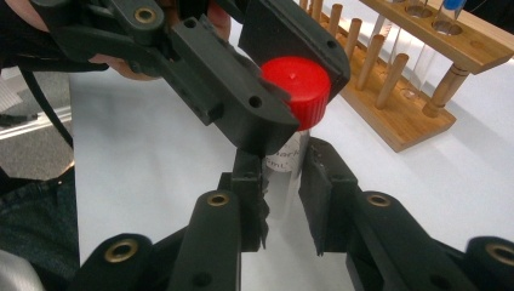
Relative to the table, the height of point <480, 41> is 0.085 meters.
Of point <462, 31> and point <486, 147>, point <486, 147> is lower.
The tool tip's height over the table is 0.104 meters.
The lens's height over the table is 0.198 meters.
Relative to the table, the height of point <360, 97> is 0.015 meters.
